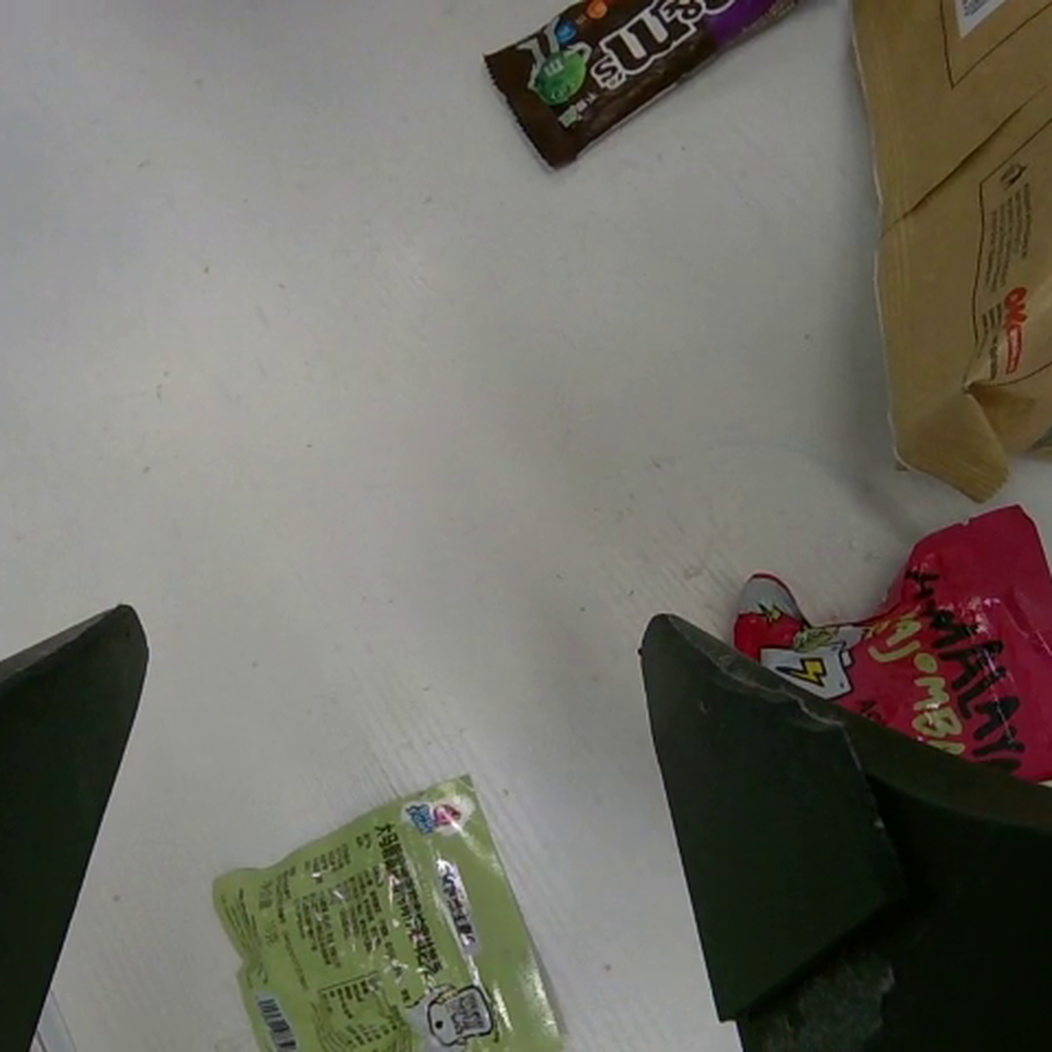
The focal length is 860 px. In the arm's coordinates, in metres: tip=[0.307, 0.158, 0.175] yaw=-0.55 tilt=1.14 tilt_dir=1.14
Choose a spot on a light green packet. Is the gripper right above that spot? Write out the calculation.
Light green packet: at (380, 941)
Going straight down, the gripper lands at: (516, 692)
Gap right in the image ≈ -0.044 m
Gap up in the image ≈ -0.082 m
Image right, in the arm's axes = (cos(yaw), sin(yaw)) = (cos(-0.55), sin(-0.55)) = (0.853, -0.523)
Image up, in the arm's axes = (-sin(yaw), cos(yaw)) = (0.523, 0.853)
Move = gap right × image right + gap up × image up = -0.044 × (0.853, -0.523) + (-0.082) × (0.523, 0.853) = (-0.080, -0.047) m
New position = tip + move = (0.307, 0.158) + (-0.080, -0.047) = (0.227, 0.111) m
Length of the move = √((-0.080)² + (-0.047)²) = 0.093 m
Lined up (within 0.02 m)? 0.093 ≥ 0.02, so no
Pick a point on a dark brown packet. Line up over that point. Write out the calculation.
Dark brown packet: at (610, 55)
Going straight down, the gripper lands at: (516, 692)
Gap right in the image ≈ 0.043 m
Gap up in the image ≈ 0.236 m
Image right, in the arm's axes = (cos(yaw), sin(yaw)) = (cos(-0.55), sin(-0.55)) = (0.853, -0.523)
Image up, in the arm's axes = (-sin(yaw), cos(yaw)) = (0.523, 0.853)
Move = gap right × image right + gap up × image up = 0.043 × (0.853, -0.523) + 0.236 × (0.523, 0.853) = (0.160, 0.179) m
New position = tip + move = (0.307, 0.158) + (0.160, 0.179) = (0.467, 0.337) m
Length of the move = √(0.160² + 0.179²) = 0.240 m
Already lined up (within 0.02 m)? 0.240 ≥ 0.02, so no
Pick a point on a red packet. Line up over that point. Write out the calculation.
Red packet: at (965, 662)
Going straight down, the gripper lands at: (516, 692)
Gap right in the image ≈ 0.138 m
Gap up in the image ≈ 0.006 m
Image right, in the arm's axes = (cos(yaw), sin(yaw)) = (cos(-0.55), sin(-0.55)) = (0.853, -0.523)
Image up, in the arm's axes = (-sin(yaw), cos(yaw)) = (0.523, 0.853)
Move = gap right × image right + gap up × image up = 0.138 × (0.853, -0.523) + 0.006 × (0.523, 0.853) = (0.121, -0.067) m
New position = tip + move = (0.307, 0.158) + (0.121, -0.067) = (0.428, 0.091) m
Length of the move = √(0.121² + (-0.067)²) = 0.138 m
Already lined up (within 0.02 m)? 0.138 ≥ 0.02, so no
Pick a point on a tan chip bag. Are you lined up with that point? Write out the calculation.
Tan chip bag: at (993, 97)
Going straight down, the gripper lands at: (516, 692)
Gap right in the image ≈ 0.141 m
Gap up in the image ≈ 0.149 m
Image right, in the arm's axes = (cos(yaw), sin(yaw)) = (cos(-0.55), sin(-0.55)) = (0.853, -0.523)
Image up, in the arm's axes = (-sin(yaw), cos(yaw)) = (0.523, 0.853)
Move = gap right × image right + gap up × image up = 0.141 × (0.853, -0.523) + 0.149 × (0.523, 0.853) = (0.198, 0.053) m
New position = tip + move = (0.307, 0.158) + (0.198, 0.053) = (0.505, 0.211) m
Length of the move = √(0.198² + 0.053²) = 0.205 m
Lined up (within 0.02 m)? 0.205 ≥ 0.02, so no
